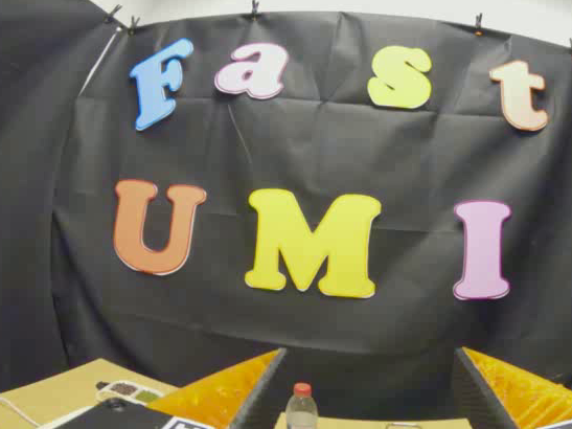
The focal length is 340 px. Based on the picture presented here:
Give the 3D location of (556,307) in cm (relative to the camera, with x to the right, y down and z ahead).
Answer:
(73.1, 31.9, 68.3)

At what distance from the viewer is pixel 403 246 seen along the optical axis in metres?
0.844

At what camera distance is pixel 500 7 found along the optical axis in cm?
85.9

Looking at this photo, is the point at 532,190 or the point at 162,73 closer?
the point at 532,190

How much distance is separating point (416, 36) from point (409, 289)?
36.53 inches

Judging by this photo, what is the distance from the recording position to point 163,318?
94.1 centimetres

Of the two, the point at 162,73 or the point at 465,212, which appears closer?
the point at 465,212

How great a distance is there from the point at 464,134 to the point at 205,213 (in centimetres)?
79.5

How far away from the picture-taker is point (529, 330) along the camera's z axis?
0.718m

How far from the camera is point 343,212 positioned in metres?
0.888

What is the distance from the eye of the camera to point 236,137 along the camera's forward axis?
980 mm

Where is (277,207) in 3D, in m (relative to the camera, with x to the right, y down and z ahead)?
(-0.024, -0.021, 0.926)

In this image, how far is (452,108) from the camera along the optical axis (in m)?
0.861

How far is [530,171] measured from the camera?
0.752m

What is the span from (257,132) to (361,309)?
639 millimetres

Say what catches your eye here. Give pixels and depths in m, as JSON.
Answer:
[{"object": "bottle", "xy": [301, 421], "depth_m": 0.515}]

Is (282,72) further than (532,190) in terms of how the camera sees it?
Yes

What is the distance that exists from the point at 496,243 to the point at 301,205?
0.544 metres
